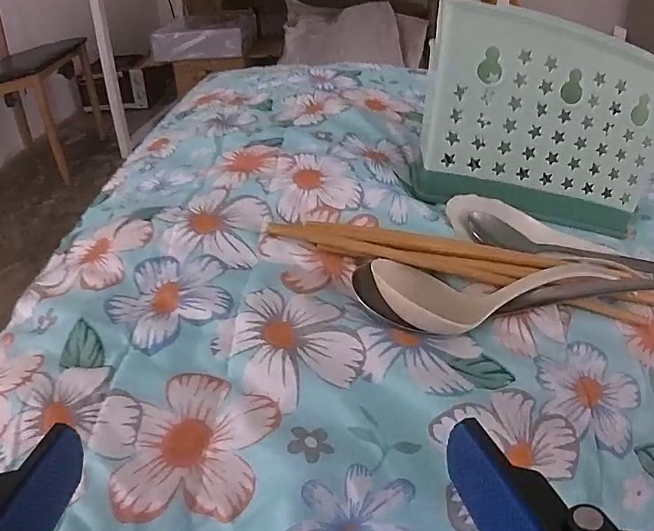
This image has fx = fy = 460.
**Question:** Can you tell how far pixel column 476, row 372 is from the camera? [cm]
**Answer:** Depth: 20.1 cm.

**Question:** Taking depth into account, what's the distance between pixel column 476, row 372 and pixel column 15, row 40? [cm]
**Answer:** It comes to 189.9 cm.

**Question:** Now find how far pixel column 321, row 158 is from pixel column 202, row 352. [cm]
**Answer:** Somewhere around 16.5 cm.

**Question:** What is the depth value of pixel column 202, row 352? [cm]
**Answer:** I'd estimate 19.9 cm.

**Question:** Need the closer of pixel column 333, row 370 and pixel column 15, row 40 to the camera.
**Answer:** Pixel column 333, row 370 is closer.

